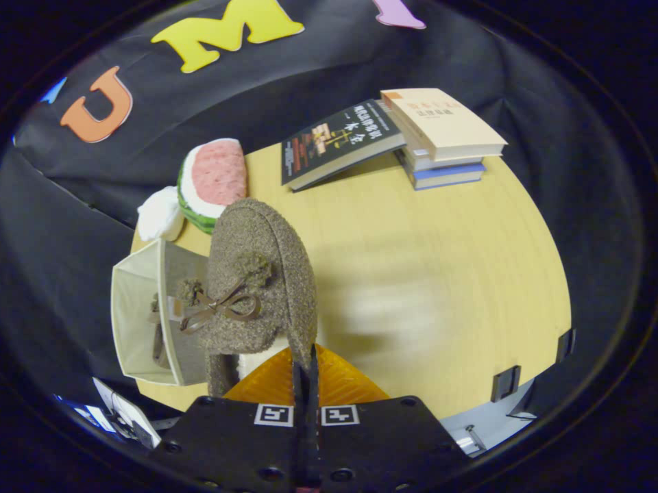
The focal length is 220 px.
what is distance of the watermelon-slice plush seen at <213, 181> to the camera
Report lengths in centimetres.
That's 38.8 cm.

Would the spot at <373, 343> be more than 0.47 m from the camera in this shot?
No

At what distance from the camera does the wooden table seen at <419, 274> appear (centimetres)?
Depth: 33.3 cm.

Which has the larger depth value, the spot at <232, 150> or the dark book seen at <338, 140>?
Probably the spot at <232, 150>.

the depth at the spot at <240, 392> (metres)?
Roughly 0.071 m from the viewpoint.

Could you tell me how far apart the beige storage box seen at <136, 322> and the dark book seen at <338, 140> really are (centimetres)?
Somewhere around 60.3 cm.

